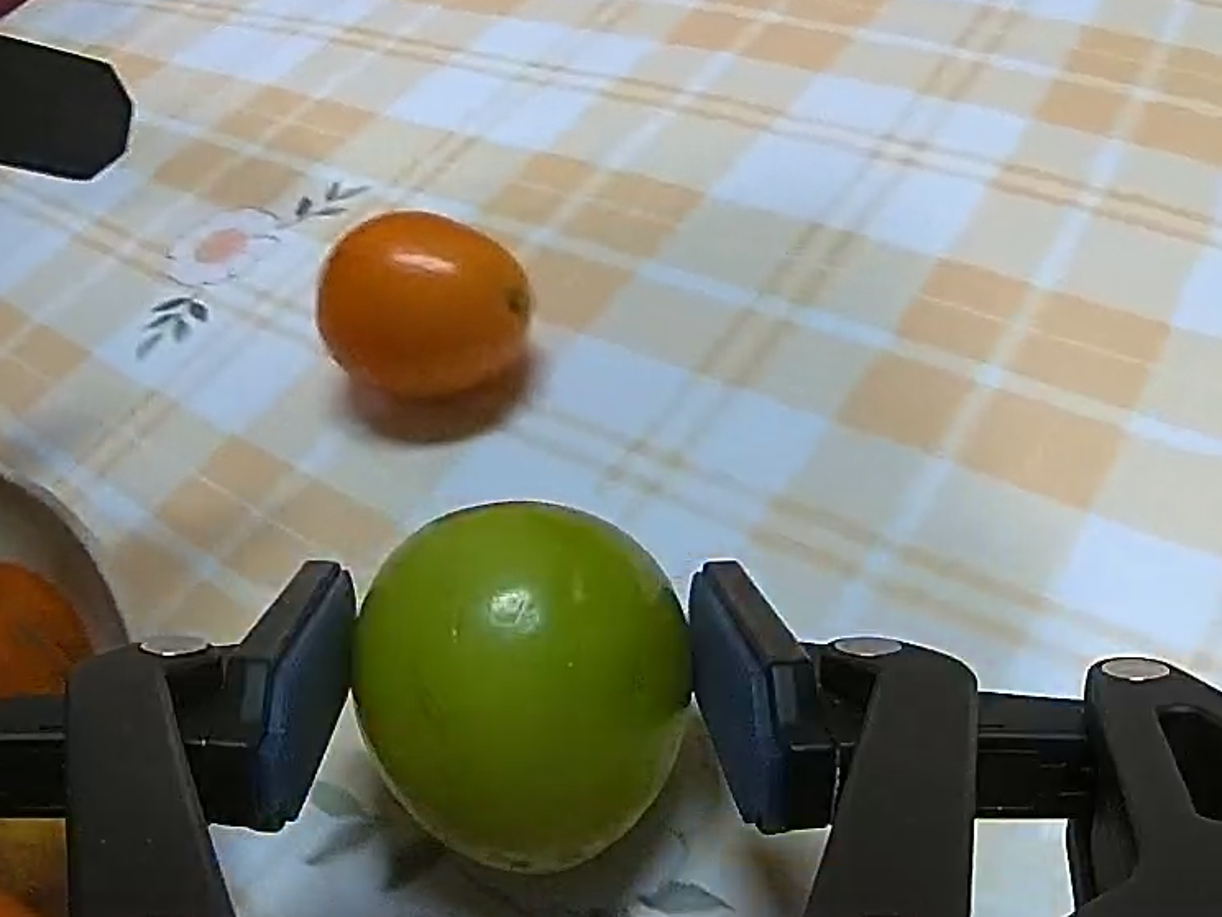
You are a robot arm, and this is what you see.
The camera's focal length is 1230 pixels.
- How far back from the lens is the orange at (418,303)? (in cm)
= 22
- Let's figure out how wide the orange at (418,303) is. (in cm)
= 4
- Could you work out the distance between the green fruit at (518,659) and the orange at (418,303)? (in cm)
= 10
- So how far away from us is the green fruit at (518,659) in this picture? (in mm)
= 125
